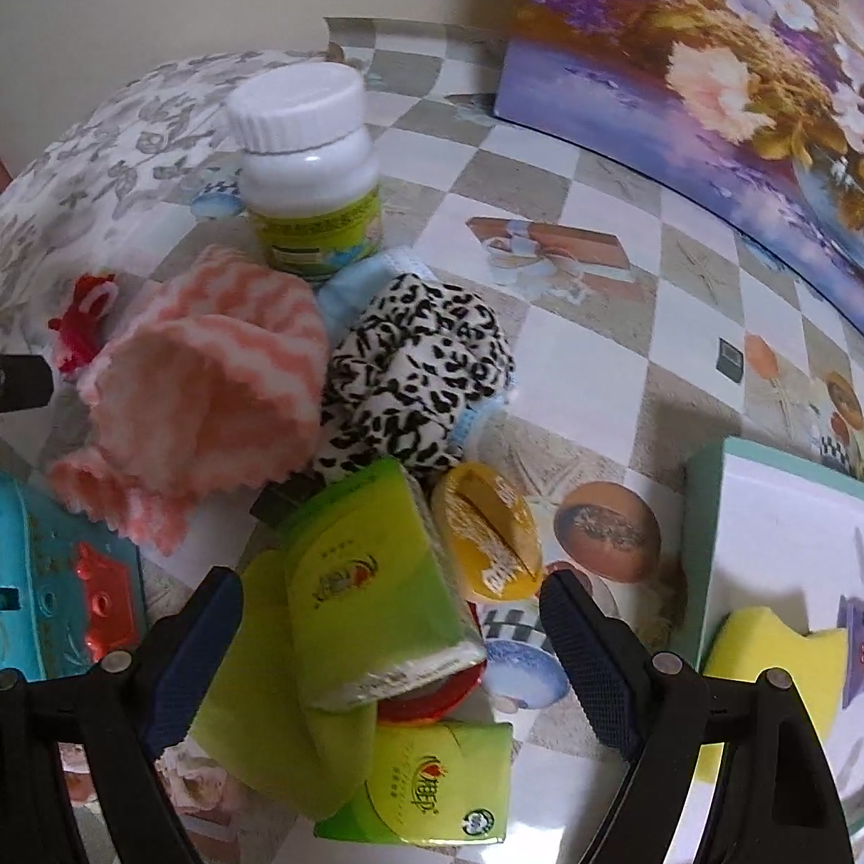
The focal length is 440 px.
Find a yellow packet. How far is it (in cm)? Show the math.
Location: (487, 527)
Endpoints: (461, 463), (516, 601)
Apparent size = √((516 − 461)² + (601 − 463)²) = 149 px
True size ≈ 5.0 cm
Depth = focal length × true size / apparent size = 440 × 5.0 / 149 = 14.8 cm
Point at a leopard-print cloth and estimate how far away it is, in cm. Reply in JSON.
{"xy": [416, 377], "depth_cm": 13.7}
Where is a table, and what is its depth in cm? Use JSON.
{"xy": [615, 221], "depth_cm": 21.9}
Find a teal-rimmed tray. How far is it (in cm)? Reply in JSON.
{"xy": [701, 520], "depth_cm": 14.3}
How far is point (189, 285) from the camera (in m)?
0.169
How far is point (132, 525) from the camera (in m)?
0.151
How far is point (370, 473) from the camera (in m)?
0.134
